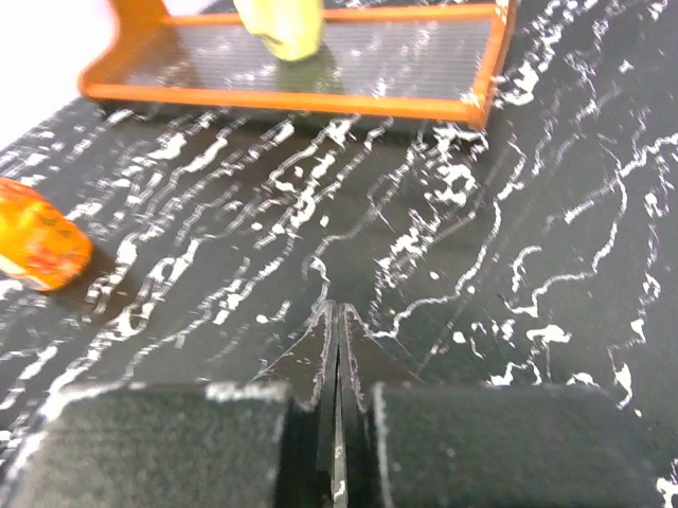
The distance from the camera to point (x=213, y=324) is 30.5 centimeters.
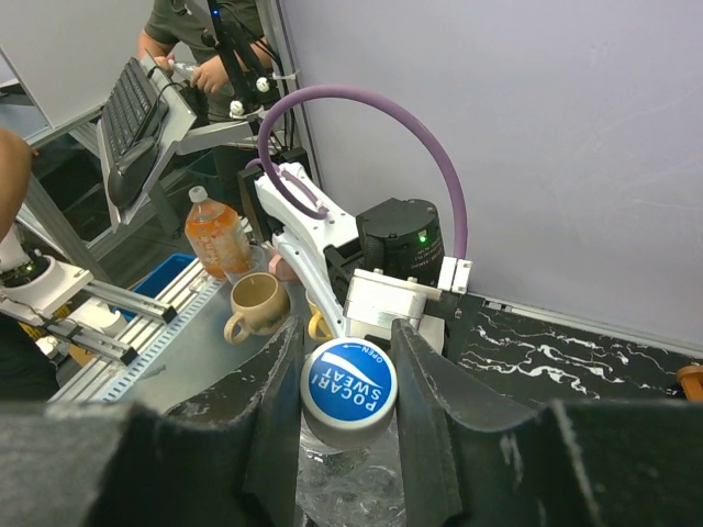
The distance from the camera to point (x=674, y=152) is 52.9 centimeters.
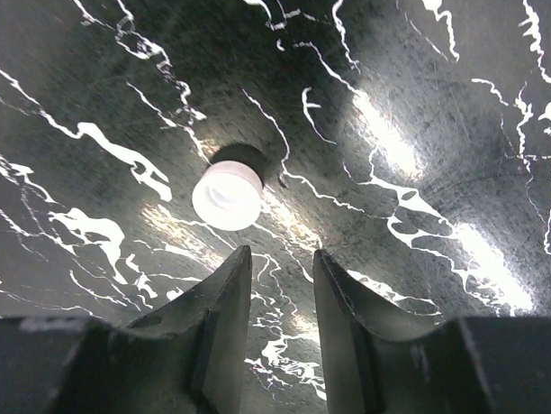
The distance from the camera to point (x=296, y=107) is 14.9 centimeters.
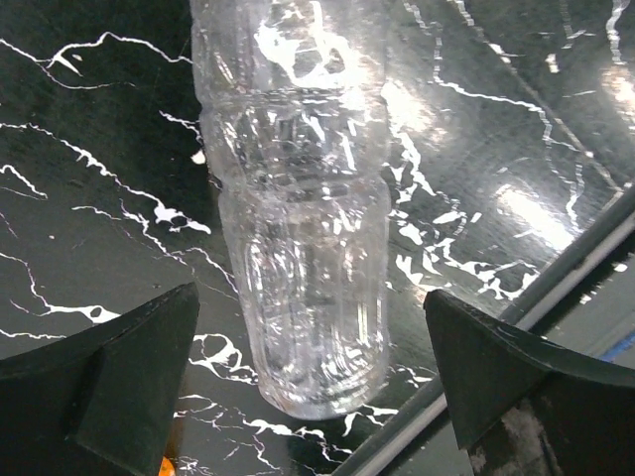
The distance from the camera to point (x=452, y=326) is 11.8 centimeters.
